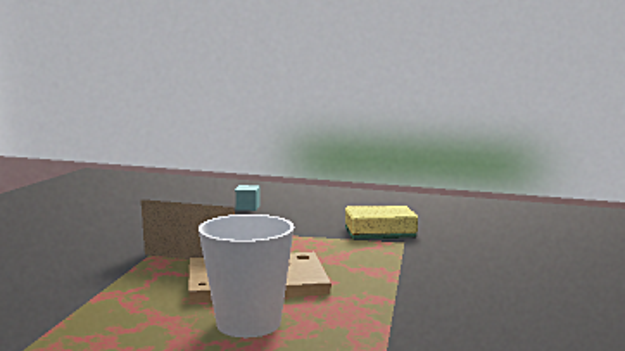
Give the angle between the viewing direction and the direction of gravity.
78 deg
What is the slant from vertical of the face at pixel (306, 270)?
90 deg
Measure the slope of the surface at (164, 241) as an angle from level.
90 deg
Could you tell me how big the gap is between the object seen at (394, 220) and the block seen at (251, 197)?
15 centimetres
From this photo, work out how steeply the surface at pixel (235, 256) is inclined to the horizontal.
82 deg
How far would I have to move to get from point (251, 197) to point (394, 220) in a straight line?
24 centimetres
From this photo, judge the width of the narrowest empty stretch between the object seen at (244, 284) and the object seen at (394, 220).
24 centimetres
